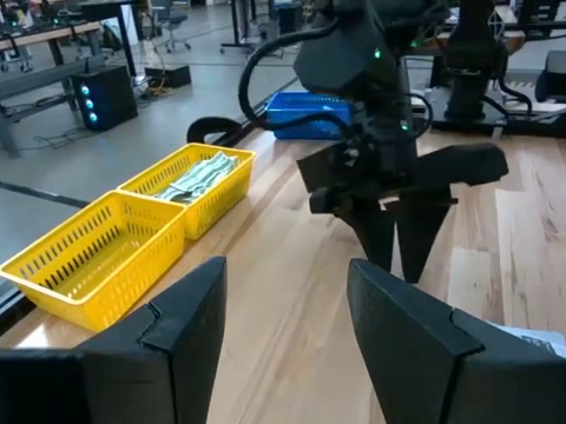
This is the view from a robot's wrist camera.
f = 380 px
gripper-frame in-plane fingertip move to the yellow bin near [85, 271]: left by 19.8 centimetres and down by 14.3 centimetres
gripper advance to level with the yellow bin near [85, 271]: 27.2 centimetres
